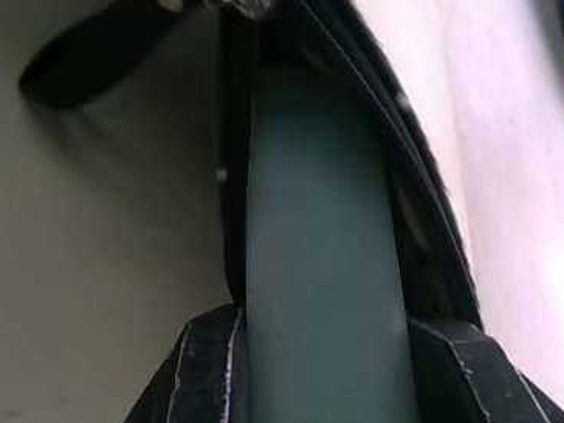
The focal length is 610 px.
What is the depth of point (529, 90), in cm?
35.5
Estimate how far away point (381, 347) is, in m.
0.087
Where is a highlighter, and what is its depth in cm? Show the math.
Pixel: (321, 354)
Edges: (250, 353), (408, 352)
Apparent span = √((408 − 250)² + (353 − 352)²) = 158 px
Actual span ≈ 2.2 cm
Depth = focal length × actual span ÷ apparent span = 610 × 2.2 ÷ 158 = 8.5 cm
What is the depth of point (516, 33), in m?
0.368
